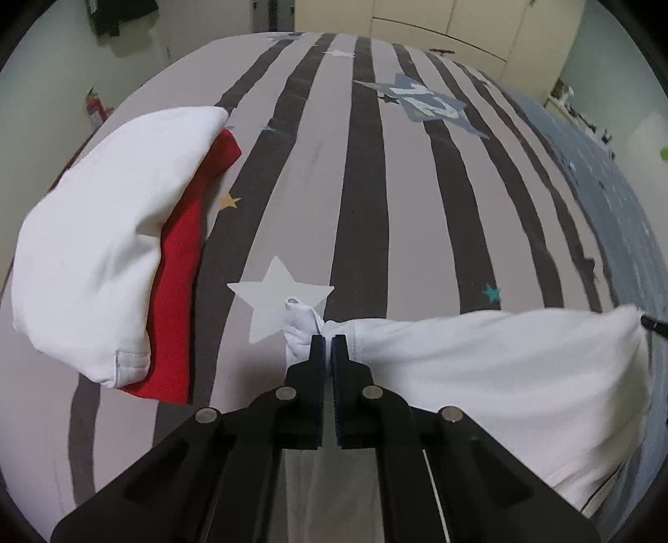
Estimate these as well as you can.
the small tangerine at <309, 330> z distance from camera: Can't see any small tangerine.
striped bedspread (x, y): <363, 208>
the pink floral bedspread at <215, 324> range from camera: Not in the image.
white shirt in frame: Yes.
